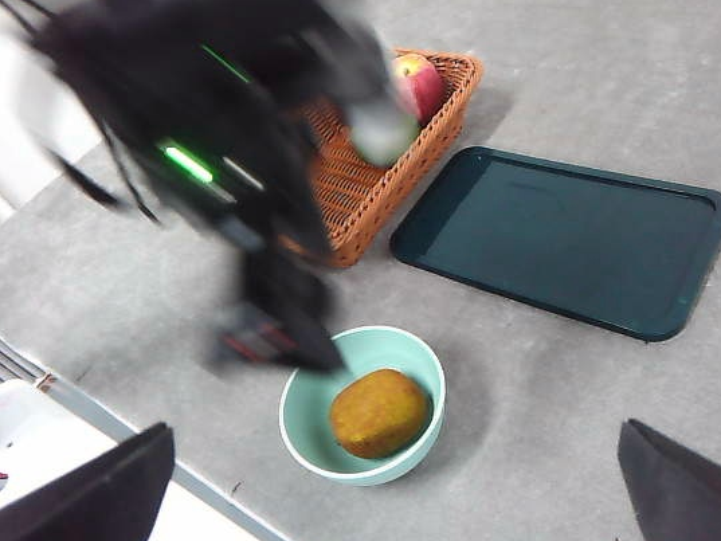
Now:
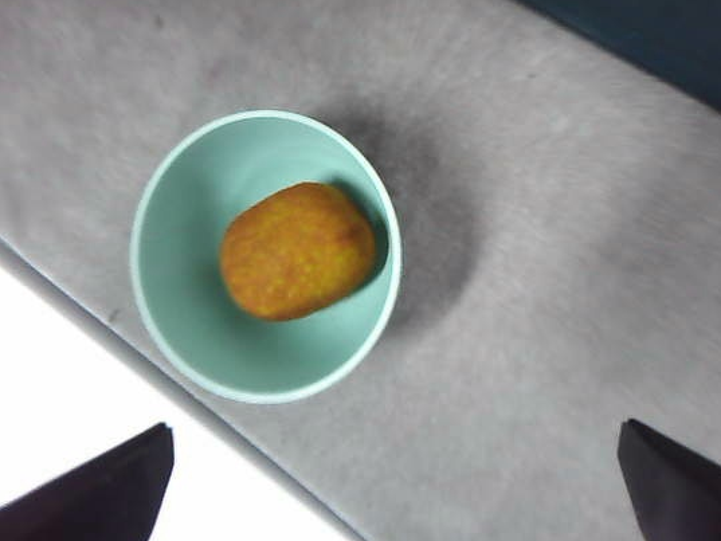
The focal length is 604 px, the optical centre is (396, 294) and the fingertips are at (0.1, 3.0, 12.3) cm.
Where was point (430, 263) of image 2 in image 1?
[460, 425]
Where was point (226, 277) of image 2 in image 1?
[333, 421]
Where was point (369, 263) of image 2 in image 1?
[423, 416]
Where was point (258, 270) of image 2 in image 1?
[356, 410]
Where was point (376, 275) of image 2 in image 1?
[427, 427]
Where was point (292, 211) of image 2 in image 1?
[379, 378]
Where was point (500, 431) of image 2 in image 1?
[520, 529]
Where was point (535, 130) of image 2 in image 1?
[514, 349]
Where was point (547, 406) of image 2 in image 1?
[550, 506]
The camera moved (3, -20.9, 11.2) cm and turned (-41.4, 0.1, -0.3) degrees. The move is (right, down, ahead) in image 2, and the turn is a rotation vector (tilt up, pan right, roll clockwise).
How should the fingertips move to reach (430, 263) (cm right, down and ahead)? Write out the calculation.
Same point in image 1: (460, 425)
Lens distortion: small
Without the rotation = (460, 425) rotated by (41.4, -0.1, 0.3) degrees = (467, -43)
Disparity in y = -43 - 263 = -306 px
Pixels from centre = -43 - 294 = -337 px
Depth = (focal length * move down - pixels from centre * move ahead) / disparity = (604 * (-20.9) - (-337) * 11.2) / (-306) = (-12623.6 - (-3774.4)) / (-306) = -8849.2 / (-306) = 28.9 cm
Right of the camera = (x - centre x) * depth / focal length = (430 - 396) * 28.9 / 604 = 1.6 cm
Down from the camera = (y - centre y) * depth / focal length = (263 - 294) * 28.9 / 604 = -1.5 cm
From the fingertips = (right, down, depth) - fingertips = (1.6, -1.5, 28.9) - (0.1, 3.0, 12.3) = (1.5, -4.5, 16.6) cm
Would closing now pinch that exact spot? no
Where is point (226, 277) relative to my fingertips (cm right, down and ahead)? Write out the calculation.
Same point in image 1: (333, 421)
Lens distortion: small
Without the rotation = (333, 421) rotated by (41.4, -0.1, 0.3) degrees = (324, -49)
Disparity in y = -49 - 277 = -326 px
Pixels from centre = -49 - 294 = -343 px
Depth = (focal length * move down - pixels from centre * move ahead) / disparity = (604 * (-20.9) - (-343) * 11.2) / (-326) = (-12623.6 - (-3841.6)) / (-326) = -8782 / (-326) = 26.9 cm
Right of the camera = (x - centre x) * depth / focal length = (226 - 396) * 26.9 / 604 = -7.6 cm
Down from the camera = (y - centre y) * depth / focal length = (277 - 294) * 26.9 / 604 = -0.8 cm
From the fingertips = (right, down, depth) - fingertips = (-7.6, -0.8, 26.9) - (0.1, 3.0, 12.3) = (-7.7, -3.8, 14.6) cm
Would closing now pinch that exact spot? no
